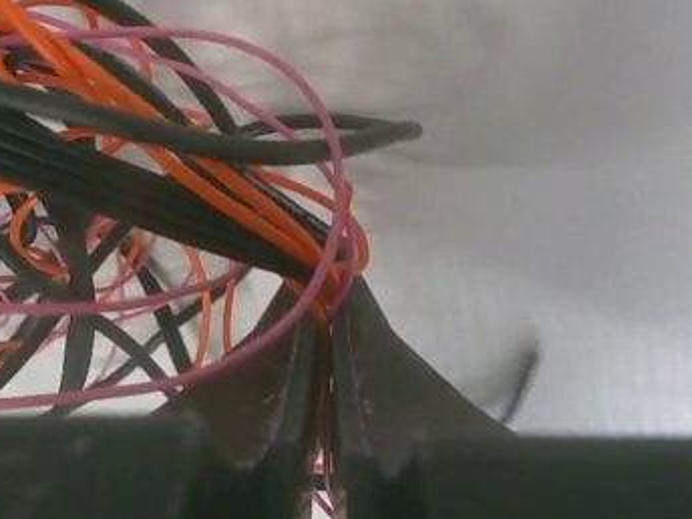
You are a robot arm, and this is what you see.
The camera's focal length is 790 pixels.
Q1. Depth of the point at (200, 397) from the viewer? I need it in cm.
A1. It's 8.6 centimetres away.

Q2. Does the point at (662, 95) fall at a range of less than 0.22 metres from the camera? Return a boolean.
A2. true

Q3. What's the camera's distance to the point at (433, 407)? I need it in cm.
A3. About 8.4 centimetres from the camera.

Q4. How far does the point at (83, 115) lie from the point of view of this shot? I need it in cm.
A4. Maybe 12.4 centimetres.

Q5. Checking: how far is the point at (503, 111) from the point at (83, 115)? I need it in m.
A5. Roughly 0.076 metres in a straight line.

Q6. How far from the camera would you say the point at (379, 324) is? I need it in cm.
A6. 11.2 centimetres from the camera.

